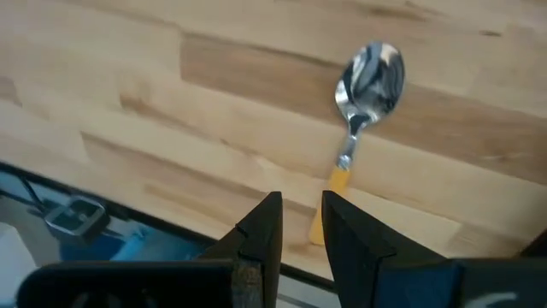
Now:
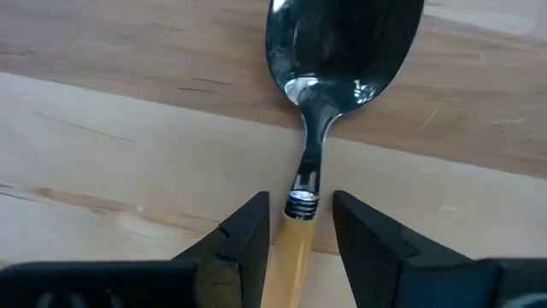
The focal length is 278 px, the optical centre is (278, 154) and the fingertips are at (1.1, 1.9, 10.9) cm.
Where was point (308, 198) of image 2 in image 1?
[347, 159]
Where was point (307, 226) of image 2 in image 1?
[345, 173]
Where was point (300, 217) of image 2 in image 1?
[341, 168]
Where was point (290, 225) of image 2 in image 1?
[336, 170]
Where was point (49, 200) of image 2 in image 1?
[226, 146]
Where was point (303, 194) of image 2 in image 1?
[344, 156]
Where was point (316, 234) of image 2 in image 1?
[349, 179]
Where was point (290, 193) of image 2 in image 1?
[338, 156]
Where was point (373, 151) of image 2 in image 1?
[387, 142]
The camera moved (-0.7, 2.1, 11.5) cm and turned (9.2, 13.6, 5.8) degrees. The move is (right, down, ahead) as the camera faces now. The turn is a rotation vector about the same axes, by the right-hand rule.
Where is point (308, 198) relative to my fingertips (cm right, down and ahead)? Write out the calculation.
In image 1: (347, 159)
Lens distortion: small
Without the rotation = (347, 159) rotated by (-9.2, -13.6, -5.8) degrees = (283, 200)
Parallax in x = 283 - 308 = -25 px
Pixels from centre = 283 - 278 = 5 px
Depth = (focal length * move right - pixels from centre * move ahead) / parallax = (278 * (-0.7) - 5 * 11.5) / (-25) = (-194.6 - 57.5) / (-25) = -252.1 / (-25) = 10.1 cm
Right of the camera = (x - centre x) * depth / focal length = (308 - 278) * 10.1 / 278 = 1.1 cm
Down from the camera = (y - centre y) * depth / focal length = (198 - 154) * 10.1 / 278 = 1.6 cm
From the fingertips = (right, down, depth) - fingertips = (1.1, 1.6, 10.1) - (1.1, 1.9, 10.9) = (0.0, -0.3, -0.8) cm
Between the fingers? yes
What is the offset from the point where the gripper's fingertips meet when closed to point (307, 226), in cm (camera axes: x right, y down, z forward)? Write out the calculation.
In image 1: (345, 173)
Lens distortion: small
Without the rotation = (345, 173) rotated by (-9.2, -13.6, -5.8) degrees = (282, 214)
Parallax in x = 282 - 307 = -25 px
Pixels from centre = 282 - 278 = 4 px
Depth = (focal length * move right - pixels from centre * move ahead) / parallax = (278 * (-0.7) - 4 * 11.5) / (-25) = (-194.6 - 46) / (-25) = -240.6 / (-25) = 9.6 cm
Right of the camera = (x - centre x) * depth / focal length = (307 - 278) * 9.6 / 278 = 1.0 cm
Down from the camera = (y - centre y) * depth / focal length = (226 - 154) * 9.6 / 278 = 2.5 cm
From the fingertips = (right, down, depth) - fingertips = (1.0, 2.5, 9.6) - (1.1, 1.9, 10.9) = (-0.1, 0.6, -1.3) cm
Between the fingers? yes
